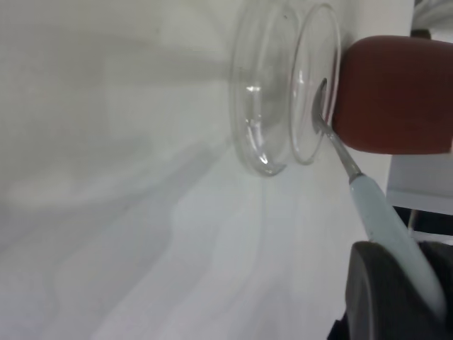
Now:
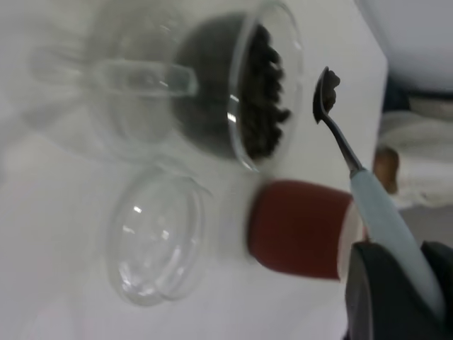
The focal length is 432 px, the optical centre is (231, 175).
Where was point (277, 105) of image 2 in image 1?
out of view
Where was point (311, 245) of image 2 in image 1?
[422, 107]
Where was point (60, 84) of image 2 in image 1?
out of view
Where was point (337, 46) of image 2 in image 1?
out of view
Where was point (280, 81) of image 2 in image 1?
out of view
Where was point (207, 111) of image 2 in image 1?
out of view
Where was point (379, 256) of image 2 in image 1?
on the gripper
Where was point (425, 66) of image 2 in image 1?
out of view
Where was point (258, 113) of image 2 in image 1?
out of view
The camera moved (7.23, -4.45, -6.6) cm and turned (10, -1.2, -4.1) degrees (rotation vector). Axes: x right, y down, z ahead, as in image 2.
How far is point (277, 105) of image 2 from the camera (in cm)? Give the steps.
Match in image 1: out of view, so can't triangulate
Estimated depth ≈ 24.8 cm
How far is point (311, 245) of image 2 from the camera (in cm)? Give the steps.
Match in image 1: (422, 107)
Lens distortion: small
Corrected for the turn = (422, 107) rotated by (-10, 1.2, 4.1) degrees = (433, 197)
Parallax in x = 433 - 311 = 122 px
Pixels from centre = 433 - 231 = 202 px
Depth = (focal length × move right - pixels from centre × move ahead) / parallax = (432 × 7.23 - 202 × (-6.6)) / 122 = (3123.36 - (-1333.2)) / 122 = 4456.56 / 122 = 36.5 cm
